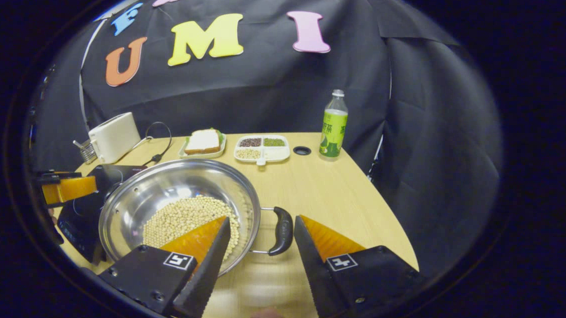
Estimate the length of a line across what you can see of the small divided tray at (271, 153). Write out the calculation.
Actual span ≈ 16.2 cm
Opposite edges: (234, 150), (290, 150)
Span in pixels = 290 - 234 = 56 px
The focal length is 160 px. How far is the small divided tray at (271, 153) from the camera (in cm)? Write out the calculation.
Distance from the camera = focal length * actual span / span in pixels = 160 * 16.2 / 56 = 46.3 cm
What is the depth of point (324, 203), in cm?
28.2
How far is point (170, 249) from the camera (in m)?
0.077
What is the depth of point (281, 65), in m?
0.574
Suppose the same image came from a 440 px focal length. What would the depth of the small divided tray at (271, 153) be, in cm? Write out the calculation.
Distance from the camera = focal length * actual span / span in pixels = 440 * 16.2 / 56 = 127.3 cm
